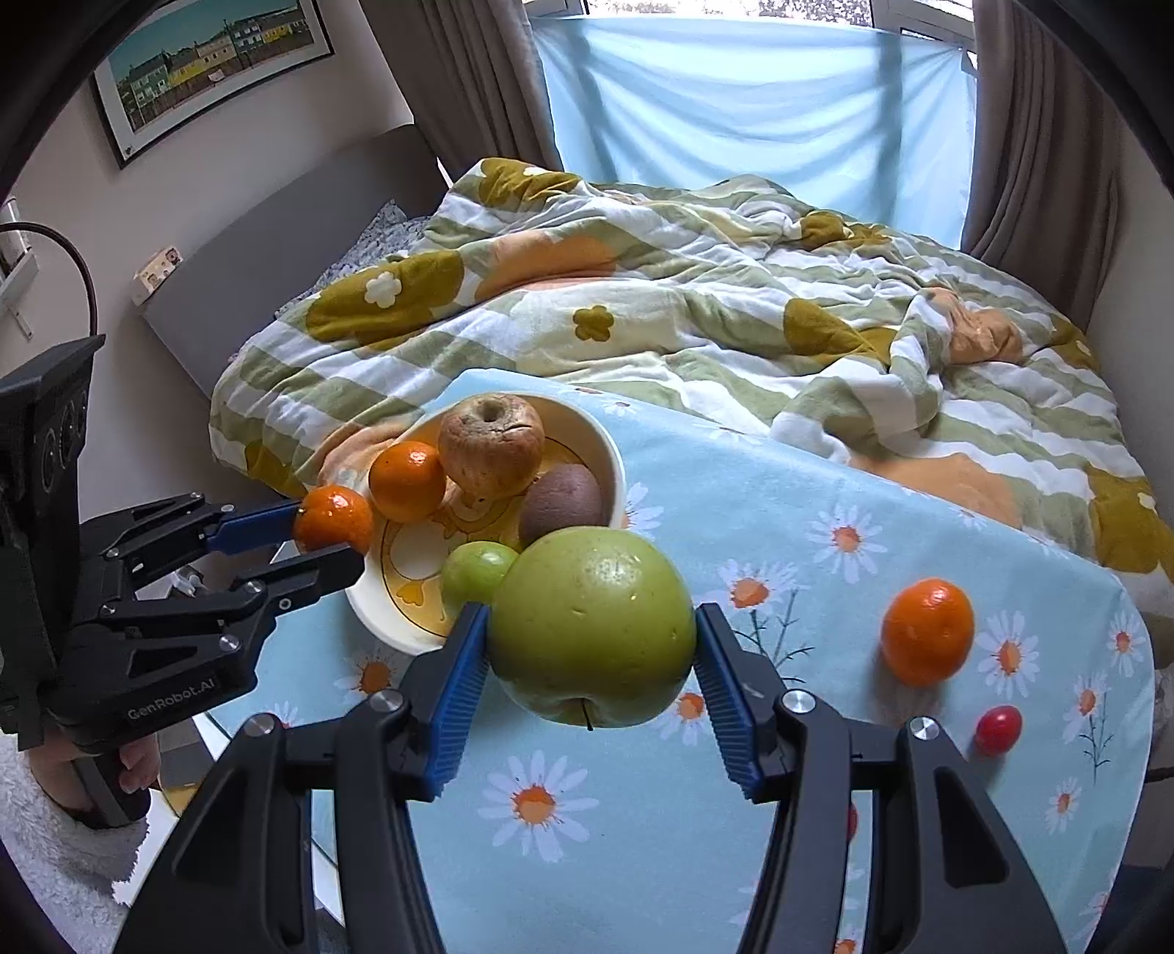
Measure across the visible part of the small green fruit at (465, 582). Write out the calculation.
True size ≈ 4.7 cm
Edge pixels: (446, 614), (492, 542)
Size in pixels = √((492 - 446)² + (614 - 542)²) = 85 px
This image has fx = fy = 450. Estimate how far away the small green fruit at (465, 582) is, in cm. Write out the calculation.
Depth = focal length · true size / size in pixels = 450 · 4.7 / 85 = 24.9 cm
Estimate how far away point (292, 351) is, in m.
0.714
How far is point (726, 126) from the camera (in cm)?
94.0
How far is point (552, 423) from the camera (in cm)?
31.9
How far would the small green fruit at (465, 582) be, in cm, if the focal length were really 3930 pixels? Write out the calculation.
Depth = focal length · true size / size in pixels = 3930 · 4.7 / 85 = 217.3 cm
